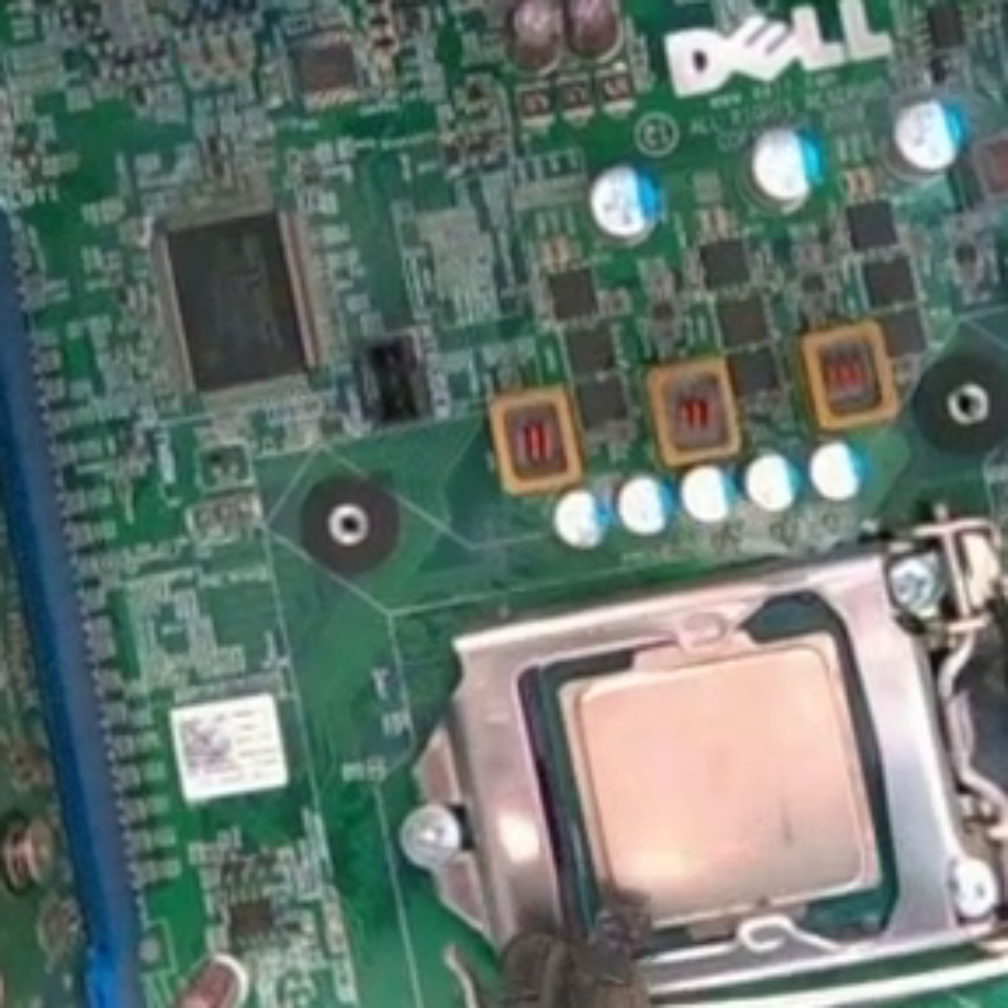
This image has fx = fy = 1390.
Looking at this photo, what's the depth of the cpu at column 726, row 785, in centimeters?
15.9 centimeters
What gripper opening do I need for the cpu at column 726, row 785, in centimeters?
3.3 centimeters
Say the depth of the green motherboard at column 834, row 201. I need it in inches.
6.5 inches
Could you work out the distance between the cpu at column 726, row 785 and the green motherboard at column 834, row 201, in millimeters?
70 millimeters
